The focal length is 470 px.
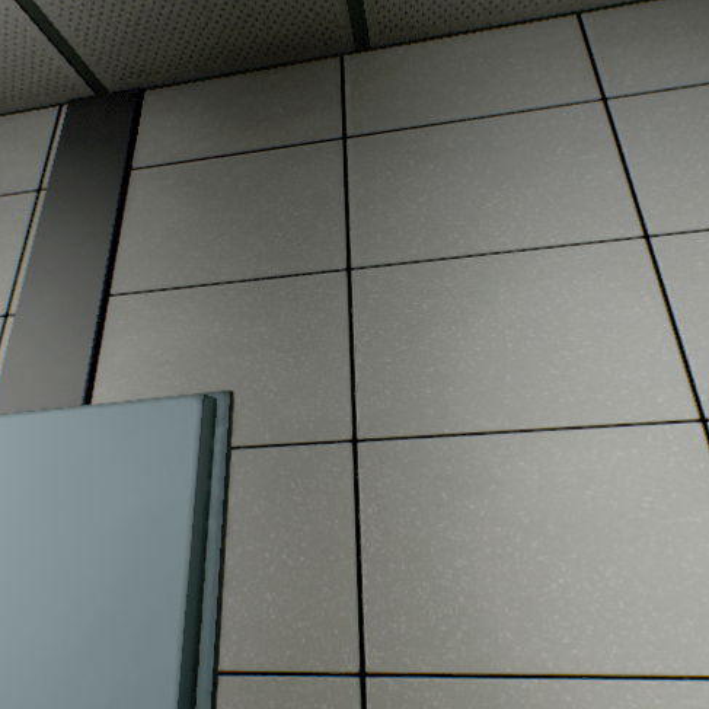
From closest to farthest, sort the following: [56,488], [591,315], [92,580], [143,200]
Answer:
[92,580], [56,488], [591,315], [143,200]

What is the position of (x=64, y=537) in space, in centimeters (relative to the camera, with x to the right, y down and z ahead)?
(-63, 39, 107)

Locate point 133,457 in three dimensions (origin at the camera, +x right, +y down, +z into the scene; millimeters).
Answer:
(-494, 226, 1075)

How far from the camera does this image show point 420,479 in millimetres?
1154

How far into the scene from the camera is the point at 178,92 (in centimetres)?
168

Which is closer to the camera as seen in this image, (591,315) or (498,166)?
(591,315)

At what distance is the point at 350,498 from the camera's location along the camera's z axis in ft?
3.84

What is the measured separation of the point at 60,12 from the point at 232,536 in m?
1.67

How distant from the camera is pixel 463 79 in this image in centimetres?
147

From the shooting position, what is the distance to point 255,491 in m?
1.22

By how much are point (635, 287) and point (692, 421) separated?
35cm

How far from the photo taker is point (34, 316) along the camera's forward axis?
57.4 inches

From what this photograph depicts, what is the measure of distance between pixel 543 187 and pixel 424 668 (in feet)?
4.09

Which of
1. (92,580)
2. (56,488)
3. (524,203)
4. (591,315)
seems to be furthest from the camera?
(524,203)

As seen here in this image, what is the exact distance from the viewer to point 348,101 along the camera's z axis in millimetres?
1527

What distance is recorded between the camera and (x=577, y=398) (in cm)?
114

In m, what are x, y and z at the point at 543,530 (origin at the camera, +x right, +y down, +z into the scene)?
(0.43, 0.39, 1.08)

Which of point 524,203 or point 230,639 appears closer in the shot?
point 230,639

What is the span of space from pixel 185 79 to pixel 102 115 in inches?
13.3

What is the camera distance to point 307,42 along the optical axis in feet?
5.00

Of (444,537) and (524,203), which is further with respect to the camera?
(524,203)

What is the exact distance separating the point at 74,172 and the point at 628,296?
1.82 m

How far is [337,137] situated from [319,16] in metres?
0.39
